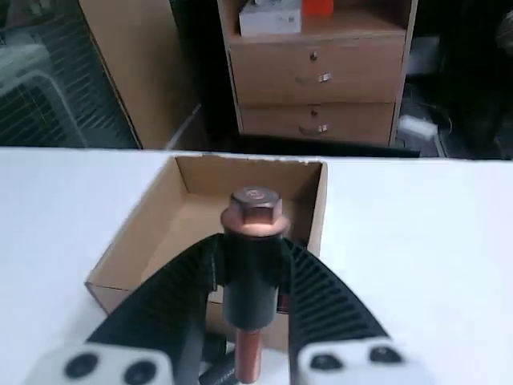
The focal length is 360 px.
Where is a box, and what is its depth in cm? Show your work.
Location: (273, 18)
Edge pixels: (239, 18), (300, 18)
Span in the image = 300 − 239 = 61 px
Physical span ≈ 18.7 cm
Depth = focal length × physical span / span in the image = 360 × 18.7 / 61 = 110.4 cm
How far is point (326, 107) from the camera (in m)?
1.169
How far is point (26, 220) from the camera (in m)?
0.386
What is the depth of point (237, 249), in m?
0.117
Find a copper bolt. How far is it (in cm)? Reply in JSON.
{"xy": [248, 342], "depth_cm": 13.5}
